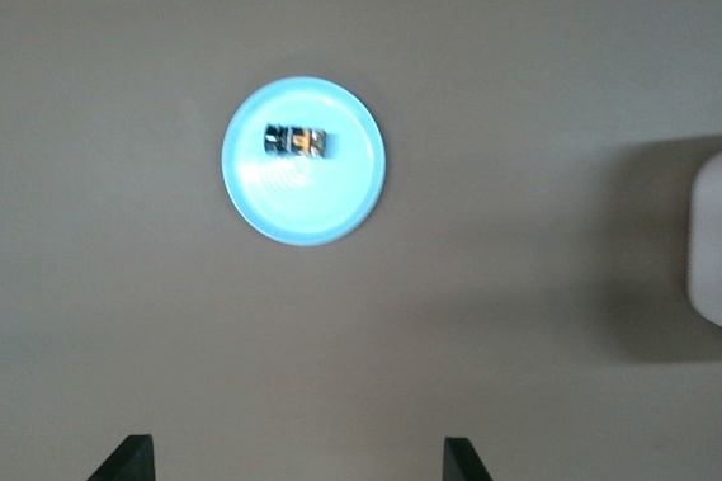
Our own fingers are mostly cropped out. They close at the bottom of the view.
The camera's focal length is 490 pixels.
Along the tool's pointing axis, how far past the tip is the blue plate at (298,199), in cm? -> 42.8cm
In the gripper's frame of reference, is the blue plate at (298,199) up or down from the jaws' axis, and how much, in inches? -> up 4.6in
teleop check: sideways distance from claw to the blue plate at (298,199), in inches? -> left 1.1in
